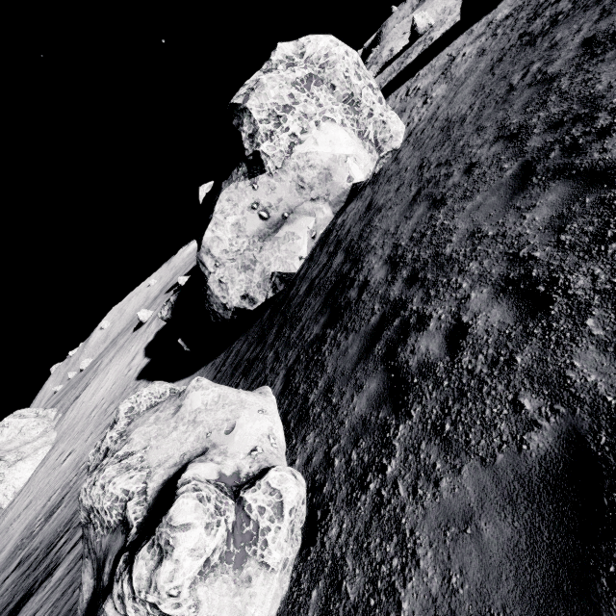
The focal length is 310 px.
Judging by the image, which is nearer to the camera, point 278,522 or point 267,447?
point 278,522

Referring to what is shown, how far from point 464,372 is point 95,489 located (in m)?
6.01

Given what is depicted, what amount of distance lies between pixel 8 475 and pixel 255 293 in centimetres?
4165

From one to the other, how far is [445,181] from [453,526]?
339 inches

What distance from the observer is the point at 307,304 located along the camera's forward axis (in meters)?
11.5

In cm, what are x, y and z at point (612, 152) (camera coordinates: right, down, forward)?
(442, -225, 446)

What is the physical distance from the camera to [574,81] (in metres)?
6.87

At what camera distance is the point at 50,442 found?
37.4 metres

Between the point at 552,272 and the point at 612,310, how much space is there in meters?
0.98

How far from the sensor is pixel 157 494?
4.58 metres

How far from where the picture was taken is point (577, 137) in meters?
5.36

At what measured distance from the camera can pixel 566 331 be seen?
3.22 metres

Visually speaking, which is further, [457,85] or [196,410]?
[457,85]

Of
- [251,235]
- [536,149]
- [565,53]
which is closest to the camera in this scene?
[536,149]

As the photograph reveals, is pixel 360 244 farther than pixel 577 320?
Yes

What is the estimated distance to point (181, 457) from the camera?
5.09 metres

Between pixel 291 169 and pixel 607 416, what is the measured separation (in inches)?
536

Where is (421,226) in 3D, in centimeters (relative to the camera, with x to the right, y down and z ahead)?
(295, -212, 805)

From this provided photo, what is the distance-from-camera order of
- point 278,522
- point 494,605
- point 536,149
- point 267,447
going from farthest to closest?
point 536,149 → point 267,447 → point 278,522 → point 494,605

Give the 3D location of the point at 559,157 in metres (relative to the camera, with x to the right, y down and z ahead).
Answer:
(4.40, -2.63, 5.38)

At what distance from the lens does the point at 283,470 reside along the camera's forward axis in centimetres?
399

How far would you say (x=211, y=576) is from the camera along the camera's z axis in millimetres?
3209

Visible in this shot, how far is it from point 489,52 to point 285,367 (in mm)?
18079
